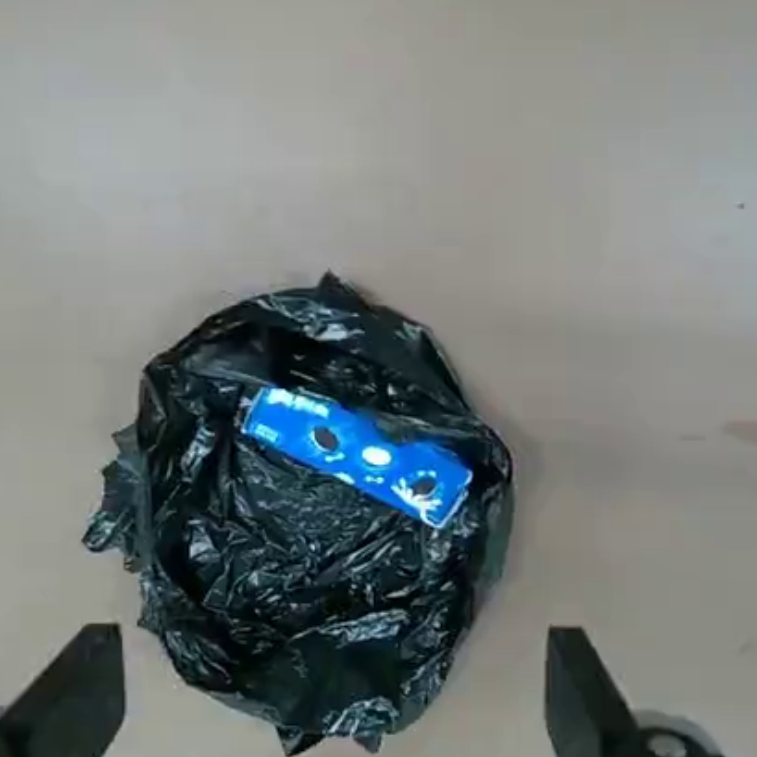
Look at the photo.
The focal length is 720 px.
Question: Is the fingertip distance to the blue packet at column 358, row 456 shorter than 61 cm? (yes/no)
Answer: yes

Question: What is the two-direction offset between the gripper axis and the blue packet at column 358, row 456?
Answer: left: 1.3 cm, then down: 3.9 cm

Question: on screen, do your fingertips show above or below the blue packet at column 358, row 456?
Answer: below

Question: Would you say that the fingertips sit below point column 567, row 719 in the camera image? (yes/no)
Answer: no

